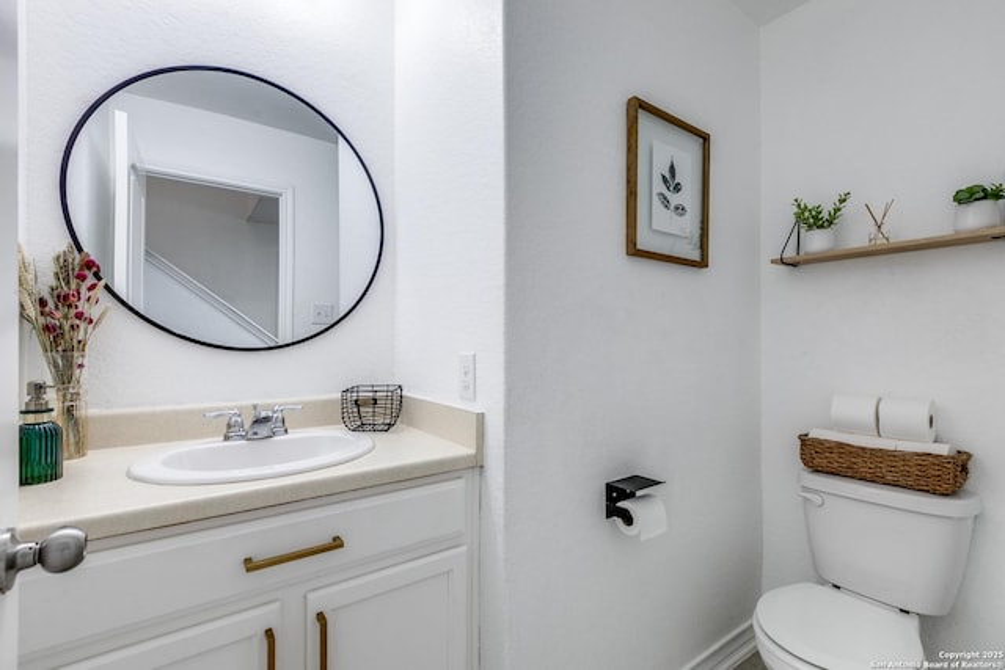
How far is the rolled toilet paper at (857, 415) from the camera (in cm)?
150.9
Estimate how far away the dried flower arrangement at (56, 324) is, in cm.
109.1
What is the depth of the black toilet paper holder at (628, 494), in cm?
129.3
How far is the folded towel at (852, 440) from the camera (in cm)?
149.3
